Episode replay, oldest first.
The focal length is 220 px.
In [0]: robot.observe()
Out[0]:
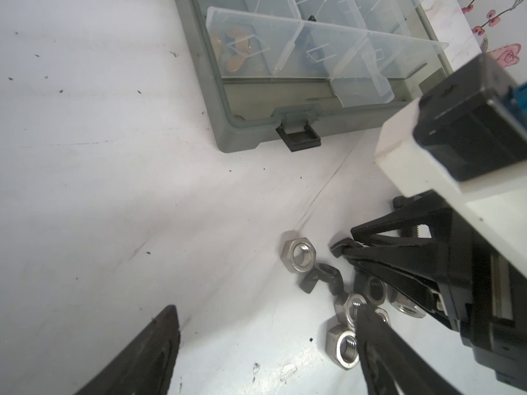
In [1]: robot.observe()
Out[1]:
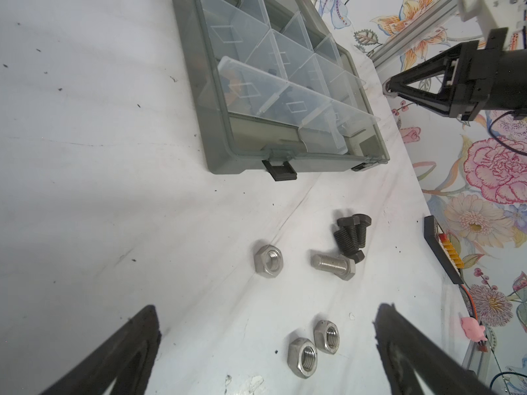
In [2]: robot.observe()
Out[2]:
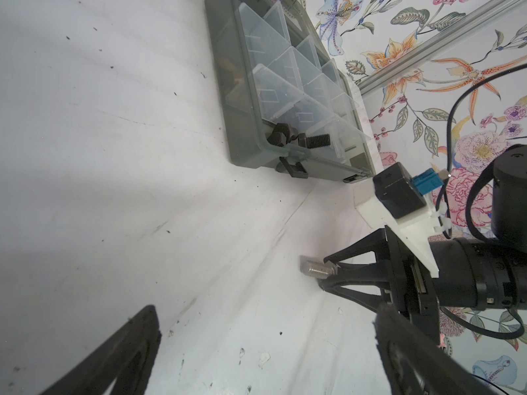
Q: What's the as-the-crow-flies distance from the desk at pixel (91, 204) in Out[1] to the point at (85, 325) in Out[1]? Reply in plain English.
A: About 63 mm apart.
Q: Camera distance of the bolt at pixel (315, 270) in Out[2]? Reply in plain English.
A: Around 247 mm.
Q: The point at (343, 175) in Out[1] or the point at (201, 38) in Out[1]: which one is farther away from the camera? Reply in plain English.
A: The point at (343, 175) in Out[1], I'd say.
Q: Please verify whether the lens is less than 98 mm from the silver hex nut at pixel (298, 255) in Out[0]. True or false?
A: False.
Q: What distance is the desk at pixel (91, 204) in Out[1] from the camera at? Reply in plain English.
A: That's 138 mm.
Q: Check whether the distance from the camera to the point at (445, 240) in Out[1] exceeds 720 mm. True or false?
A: False.
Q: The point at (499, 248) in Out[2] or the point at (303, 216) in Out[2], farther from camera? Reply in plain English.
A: The point at (303, 216) in Out[2] is the farther one.
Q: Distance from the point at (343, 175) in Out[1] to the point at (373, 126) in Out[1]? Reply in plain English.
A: It comes to 97 mm.
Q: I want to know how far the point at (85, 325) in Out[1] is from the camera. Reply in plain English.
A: I'd say 122 mm.
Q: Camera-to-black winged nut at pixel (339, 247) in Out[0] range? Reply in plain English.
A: Somewhere near 193 mm.
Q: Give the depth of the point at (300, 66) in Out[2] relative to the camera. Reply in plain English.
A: I'd say 279 mm.
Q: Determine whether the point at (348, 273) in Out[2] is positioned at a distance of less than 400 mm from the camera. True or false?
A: True.
